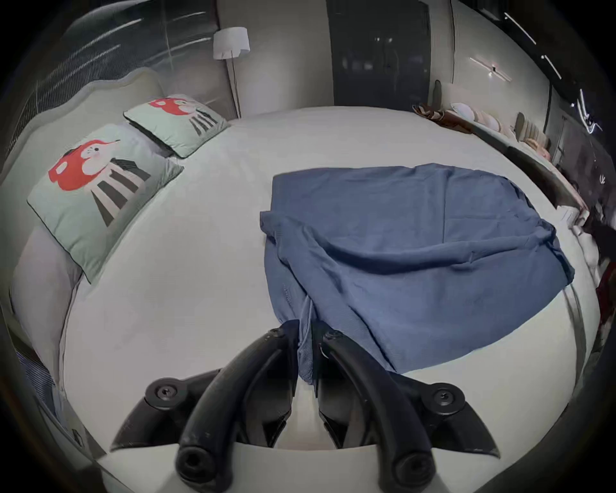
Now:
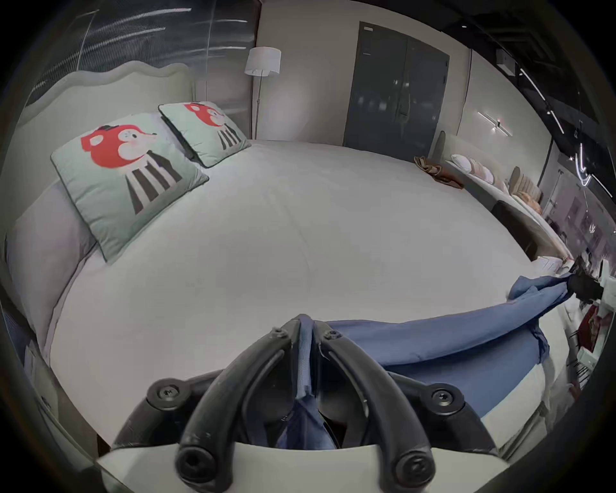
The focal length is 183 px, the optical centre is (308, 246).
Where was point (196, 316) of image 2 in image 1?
[162, 331]
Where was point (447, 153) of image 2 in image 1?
[446, 102]
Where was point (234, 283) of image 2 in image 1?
[198, 284]
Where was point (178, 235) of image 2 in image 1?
[149, 238]
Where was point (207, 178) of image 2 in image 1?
[181, 168]
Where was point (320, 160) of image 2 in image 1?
[306, 122]
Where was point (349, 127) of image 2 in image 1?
[337, 90]
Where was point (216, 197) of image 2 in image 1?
[188, 185]
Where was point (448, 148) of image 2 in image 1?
[446, 97]
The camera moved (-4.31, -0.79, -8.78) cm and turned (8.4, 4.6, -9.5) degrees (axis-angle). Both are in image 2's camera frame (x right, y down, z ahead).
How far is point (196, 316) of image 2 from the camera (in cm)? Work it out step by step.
In image 1: (162, 331)
Lens distortion: too large to triangulate
Estimated depth: about 21.3 cm
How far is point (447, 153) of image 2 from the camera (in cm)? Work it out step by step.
In image 1: (446, 102)
Lens distortion: too large to triangulate
Estimated depth: about 206.6 cm
